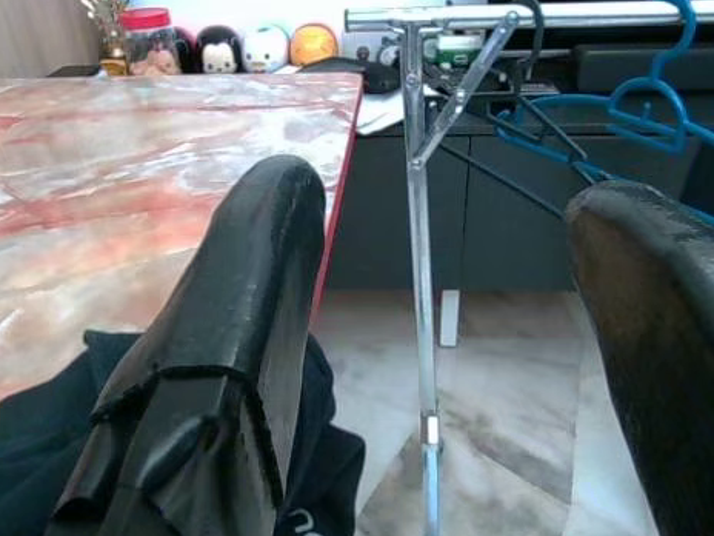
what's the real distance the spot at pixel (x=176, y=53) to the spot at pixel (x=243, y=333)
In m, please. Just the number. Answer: 1.347
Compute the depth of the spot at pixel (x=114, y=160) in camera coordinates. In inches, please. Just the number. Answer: 20.8
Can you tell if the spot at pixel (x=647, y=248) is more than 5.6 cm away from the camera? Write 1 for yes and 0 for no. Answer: 1
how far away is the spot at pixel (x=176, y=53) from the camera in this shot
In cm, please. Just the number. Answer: 127.9
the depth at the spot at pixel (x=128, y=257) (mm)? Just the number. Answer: 384
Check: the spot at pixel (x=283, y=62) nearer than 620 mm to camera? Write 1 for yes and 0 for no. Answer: 0
